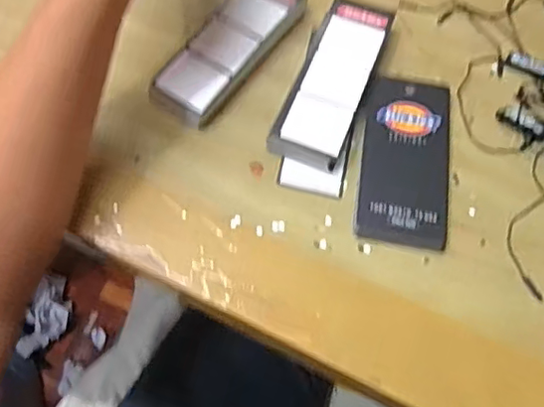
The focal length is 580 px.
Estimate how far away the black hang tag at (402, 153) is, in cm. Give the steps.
Edges: (415, 81), (400, 246)
True size ~ 9.7 cm
Apparent size = sqrt((415 - 400)**2 + (246 - 81)**2) = 166 px
Depth = focal length * true size / apparent size = 580 * 9.7 / 166 = 33.9 cm
